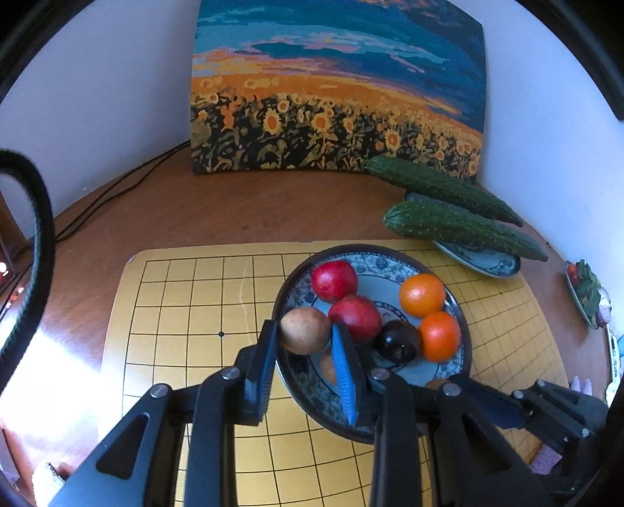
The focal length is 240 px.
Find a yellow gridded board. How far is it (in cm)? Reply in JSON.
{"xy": [176, 298], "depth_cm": 15.7}
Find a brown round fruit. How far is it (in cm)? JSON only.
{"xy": [304, 328], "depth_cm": 11.1}
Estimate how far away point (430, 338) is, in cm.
12.9
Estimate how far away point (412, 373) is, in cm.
13.7
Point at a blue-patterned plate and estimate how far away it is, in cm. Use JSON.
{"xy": [382, 270], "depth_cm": 18.9}
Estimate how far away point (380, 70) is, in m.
0.232
